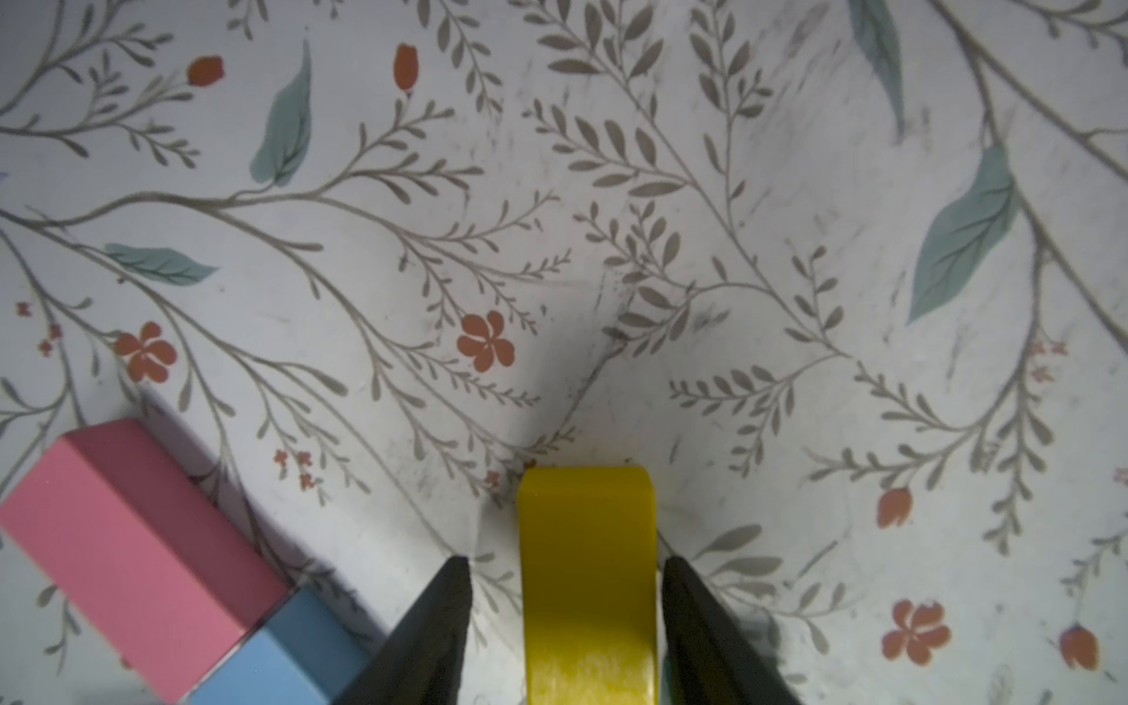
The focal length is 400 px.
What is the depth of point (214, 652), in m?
0.092
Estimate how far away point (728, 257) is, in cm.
9.4
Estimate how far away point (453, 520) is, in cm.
10.3
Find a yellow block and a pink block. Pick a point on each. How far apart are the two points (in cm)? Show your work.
Yellow block: pixel (585, 510), depth ≈ 8.6 cm
Pink block: pixel (107, 515), depth ≈ 9.1 cm
Offset in the image plane ≈ 11.0 cm
Depth offset = 9.1 − 8.6 = 0.5 cm
Straight-line distance = √(offset in the image plane² + depth offset²) = √(11.0² + 0.5²) = 11.0 cm
